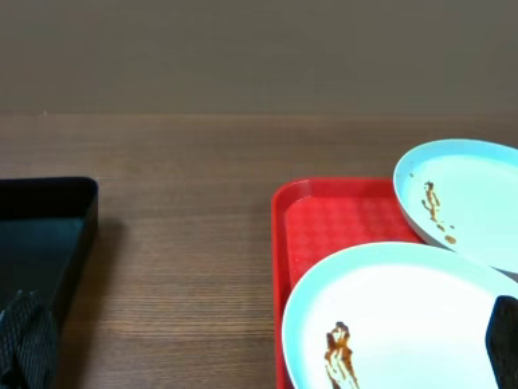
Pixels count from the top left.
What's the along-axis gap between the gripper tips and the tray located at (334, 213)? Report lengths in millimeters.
281 millimeters
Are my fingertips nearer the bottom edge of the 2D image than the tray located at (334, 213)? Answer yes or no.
Yes
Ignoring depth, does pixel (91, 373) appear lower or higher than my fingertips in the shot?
Lower
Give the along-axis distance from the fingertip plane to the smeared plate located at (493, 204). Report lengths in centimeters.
28.9 centimeters
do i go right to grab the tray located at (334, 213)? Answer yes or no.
Yes
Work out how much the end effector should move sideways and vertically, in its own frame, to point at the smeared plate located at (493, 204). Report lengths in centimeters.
Right by 21.3 centimeters, down by 14.3 centimeters
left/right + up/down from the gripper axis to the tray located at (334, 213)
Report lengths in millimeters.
Right by 59 millimeters, down by 148 millimeters
